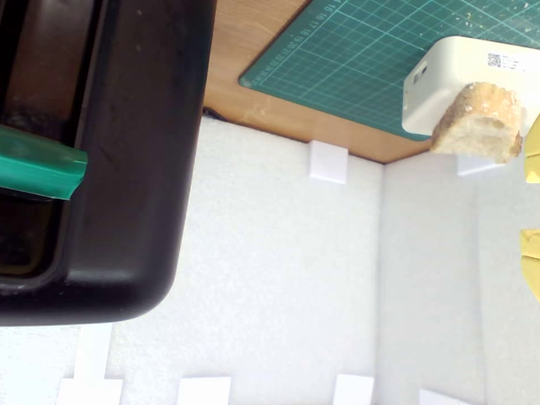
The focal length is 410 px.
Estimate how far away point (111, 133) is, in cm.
20.6
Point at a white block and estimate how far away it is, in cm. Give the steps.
Pixel: (328, 155)
Edges: (325, 180), (329, 144)
Span in pixels = √((329 - 325)² + (180 - 144)²) = 36 px
True span ≈ 6.3 cm
Distance from the camera = focal length · true span / span in pixels = 410 · 6.3 / 36 = 71.8 cm
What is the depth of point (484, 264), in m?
0.57
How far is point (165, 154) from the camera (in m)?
0.23
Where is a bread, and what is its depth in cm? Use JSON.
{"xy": [475, 131], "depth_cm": 41.3}
